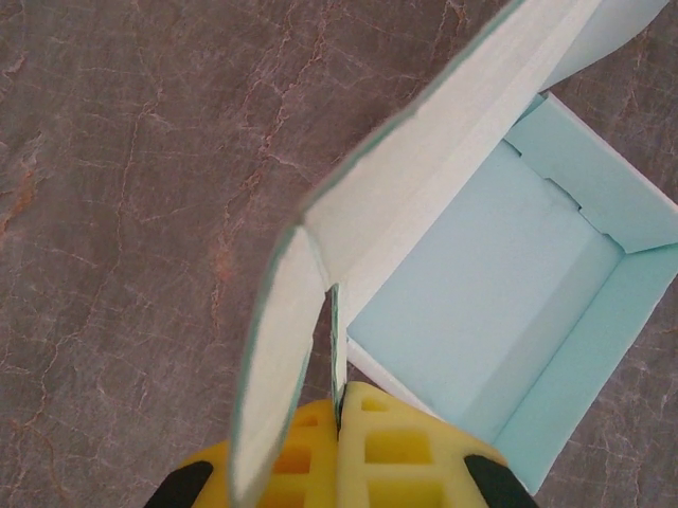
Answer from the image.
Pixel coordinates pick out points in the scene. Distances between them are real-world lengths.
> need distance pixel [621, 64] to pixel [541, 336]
~173mm
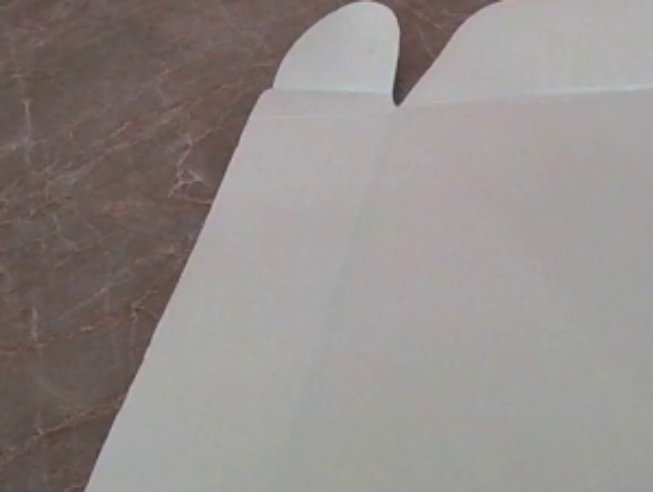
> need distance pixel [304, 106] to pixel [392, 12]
~46mm
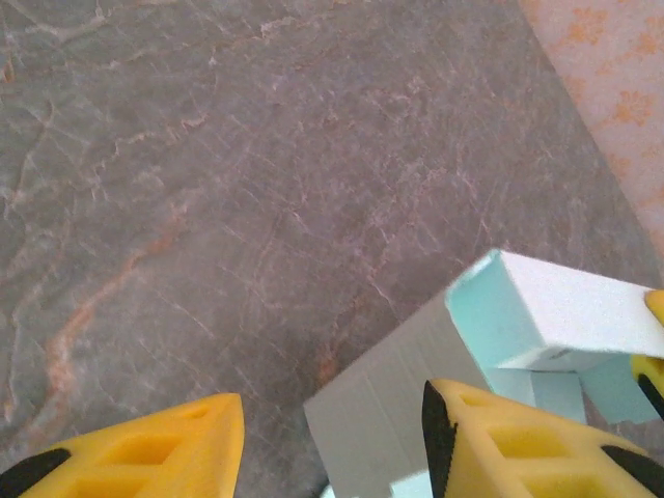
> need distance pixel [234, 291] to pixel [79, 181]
~79mm
